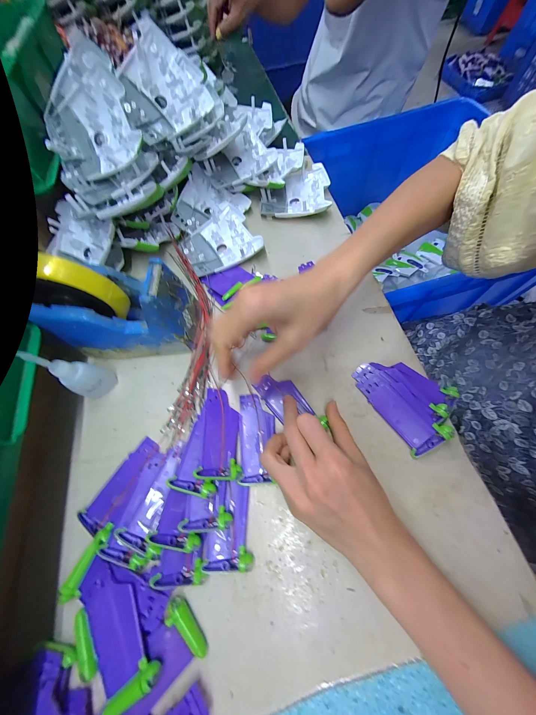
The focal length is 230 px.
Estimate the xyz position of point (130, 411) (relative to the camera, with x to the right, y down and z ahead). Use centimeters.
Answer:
(-15.9, 6.2, 26.4)

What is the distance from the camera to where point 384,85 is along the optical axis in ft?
1.730

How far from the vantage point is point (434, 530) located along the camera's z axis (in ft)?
0.665

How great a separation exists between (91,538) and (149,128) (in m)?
0.466

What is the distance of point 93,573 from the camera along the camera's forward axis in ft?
0.643

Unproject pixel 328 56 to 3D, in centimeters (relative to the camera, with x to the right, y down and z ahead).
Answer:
(14.7, -73.6, 55.8)

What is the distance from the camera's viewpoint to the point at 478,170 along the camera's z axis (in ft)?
0.681

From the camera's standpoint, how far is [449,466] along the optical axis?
220 millimetres

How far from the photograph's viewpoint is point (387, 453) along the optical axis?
23.1 centimetres

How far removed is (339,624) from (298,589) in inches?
1.49

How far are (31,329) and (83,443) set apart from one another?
5.07 inches

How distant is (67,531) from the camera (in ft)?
0.732

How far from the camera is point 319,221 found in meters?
0.358

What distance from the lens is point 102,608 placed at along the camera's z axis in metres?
0.188

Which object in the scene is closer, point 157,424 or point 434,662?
point 434,662

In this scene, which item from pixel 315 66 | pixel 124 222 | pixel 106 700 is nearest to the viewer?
pixel 106 700

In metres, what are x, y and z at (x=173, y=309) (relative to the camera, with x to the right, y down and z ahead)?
(-0.101, -0.051, 0.243)

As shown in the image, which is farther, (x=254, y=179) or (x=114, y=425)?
(x=254, y=179)

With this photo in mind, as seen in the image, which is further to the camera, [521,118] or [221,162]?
[221,162]

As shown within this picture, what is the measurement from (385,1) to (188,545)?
2.759 feet

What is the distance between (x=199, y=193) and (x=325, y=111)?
49.9 cm

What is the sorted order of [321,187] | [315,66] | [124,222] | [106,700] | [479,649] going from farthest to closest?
1. [315,66]
2. [321,187]
3. [124,222]
4. [106,700]
5. [479,649]

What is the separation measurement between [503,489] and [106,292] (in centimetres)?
52.0
